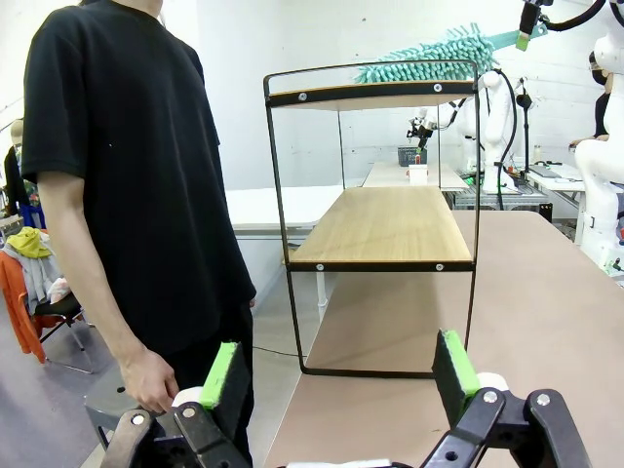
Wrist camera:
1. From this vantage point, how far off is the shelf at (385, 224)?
47.7 cm
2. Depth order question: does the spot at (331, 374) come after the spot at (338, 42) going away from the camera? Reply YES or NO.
NO
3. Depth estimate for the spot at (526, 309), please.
50.8 cm
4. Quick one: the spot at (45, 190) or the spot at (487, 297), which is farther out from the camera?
The spot at (487, 297)
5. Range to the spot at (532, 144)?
296.6 cm
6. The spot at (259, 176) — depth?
267.6 cm
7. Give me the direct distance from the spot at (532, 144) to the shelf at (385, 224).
338.4 cm
